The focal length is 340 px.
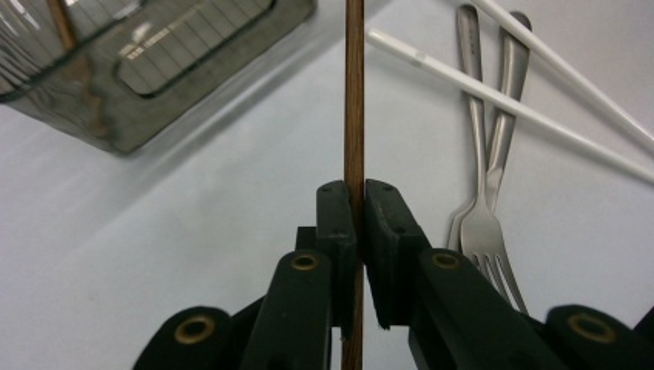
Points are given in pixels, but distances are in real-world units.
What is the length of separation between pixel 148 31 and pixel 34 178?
11.8 centimetres

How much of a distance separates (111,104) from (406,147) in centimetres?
14.9

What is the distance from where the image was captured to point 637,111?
206 millimetres

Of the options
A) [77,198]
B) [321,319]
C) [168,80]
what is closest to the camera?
[321,319]

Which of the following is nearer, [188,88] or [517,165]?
[188,88]

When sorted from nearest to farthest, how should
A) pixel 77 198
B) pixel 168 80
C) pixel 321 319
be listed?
1. pixel 321 319
2. pixel 168 80
3. pixel 77 198

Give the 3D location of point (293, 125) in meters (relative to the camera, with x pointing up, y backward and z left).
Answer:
(0.035, -0.194, 0.019)

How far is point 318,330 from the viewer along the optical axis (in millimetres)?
53

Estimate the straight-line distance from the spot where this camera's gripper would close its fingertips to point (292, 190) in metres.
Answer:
0.079

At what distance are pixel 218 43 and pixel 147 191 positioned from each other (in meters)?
0.088

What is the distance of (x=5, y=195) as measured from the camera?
7.01 inches

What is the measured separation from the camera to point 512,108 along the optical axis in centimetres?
20.0

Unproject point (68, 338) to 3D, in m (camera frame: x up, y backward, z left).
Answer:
(-0.077, -0.166, 0.129)

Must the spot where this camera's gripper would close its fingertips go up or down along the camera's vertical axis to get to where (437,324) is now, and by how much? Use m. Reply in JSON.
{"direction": "down", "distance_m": 0.017}

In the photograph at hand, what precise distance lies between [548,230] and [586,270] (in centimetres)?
3.0

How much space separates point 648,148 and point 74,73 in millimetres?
299

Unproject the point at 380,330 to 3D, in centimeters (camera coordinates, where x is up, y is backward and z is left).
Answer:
(-7.6, -17.5, -2.8)

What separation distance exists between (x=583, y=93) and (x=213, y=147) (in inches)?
8.97

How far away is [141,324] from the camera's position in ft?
0.556

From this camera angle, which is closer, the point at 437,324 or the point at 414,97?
the point at 437,324

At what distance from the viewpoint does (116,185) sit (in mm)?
182

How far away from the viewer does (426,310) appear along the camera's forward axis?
6.7 cm

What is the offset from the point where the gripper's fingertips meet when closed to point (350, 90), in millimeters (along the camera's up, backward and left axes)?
(33, 26, 3)

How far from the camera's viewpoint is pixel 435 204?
0.189 metres

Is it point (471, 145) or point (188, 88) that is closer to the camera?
point (188, 88)

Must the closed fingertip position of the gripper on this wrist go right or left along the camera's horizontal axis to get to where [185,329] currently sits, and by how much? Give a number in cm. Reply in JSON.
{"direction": "left", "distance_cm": 3.3}

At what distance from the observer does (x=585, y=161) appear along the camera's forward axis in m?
0.198
